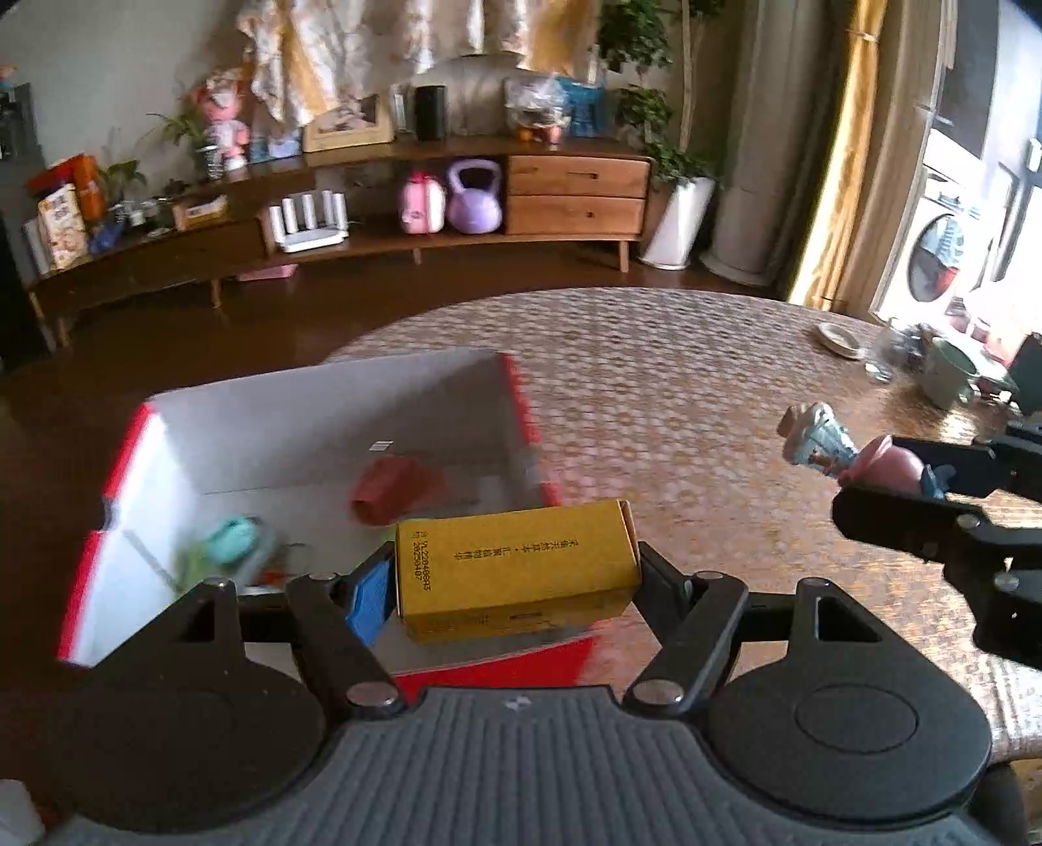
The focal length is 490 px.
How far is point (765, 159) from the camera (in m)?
1.458
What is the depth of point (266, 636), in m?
0.087
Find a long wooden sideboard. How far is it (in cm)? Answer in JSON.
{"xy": [574, 189], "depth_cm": 151.8}
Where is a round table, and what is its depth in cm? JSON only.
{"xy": [684, 391], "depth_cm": 48.8}
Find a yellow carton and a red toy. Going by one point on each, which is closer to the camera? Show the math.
Yellow carton: at (515, 567), depth ≈ 13.5 cm
Red toy: at (398, 489), depth ≈ 34.4 cm
Depths: 13.5 < 34.4
Closer: yellow carton
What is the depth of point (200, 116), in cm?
123.5
